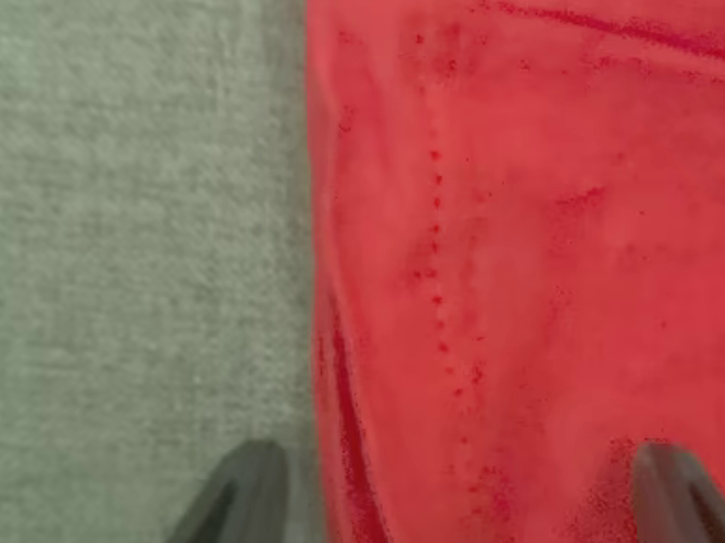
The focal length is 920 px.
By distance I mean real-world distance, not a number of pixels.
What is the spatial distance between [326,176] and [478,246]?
0.060ft

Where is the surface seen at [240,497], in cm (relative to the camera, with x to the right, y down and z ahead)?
(-1.2, 2.2, 8.8)

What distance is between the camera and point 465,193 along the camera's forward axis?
10.4 centimetres

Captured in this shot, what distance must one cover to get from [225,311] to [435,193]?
2.6cm

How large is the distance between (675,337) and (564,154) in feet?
0.083

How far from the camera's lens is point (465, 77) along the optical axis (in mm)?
106

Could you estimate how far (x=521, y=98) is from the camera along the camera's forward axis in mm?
107

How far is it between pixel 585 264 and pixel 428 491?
0.033 meters

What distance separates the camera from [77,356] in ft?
0.309

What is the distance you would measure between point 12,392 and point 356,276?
3.7 centimetres

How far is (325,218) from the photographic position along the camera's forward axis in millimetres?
100

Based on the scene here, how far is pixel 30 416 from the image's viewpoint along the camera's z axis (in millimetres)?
92

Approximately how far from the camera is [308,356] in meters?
0.099

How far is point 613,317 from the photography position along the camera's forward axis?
105 millimetres

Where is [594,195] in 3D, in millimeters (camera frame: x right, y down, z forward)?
(28, -9, 108)

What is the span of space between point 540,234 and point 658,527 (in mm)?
36

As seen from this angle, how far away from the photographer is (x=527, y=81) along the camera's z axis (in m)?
0.108

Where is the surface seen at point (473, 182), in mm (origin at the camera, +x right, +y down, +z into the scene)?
(13, -10, 104)
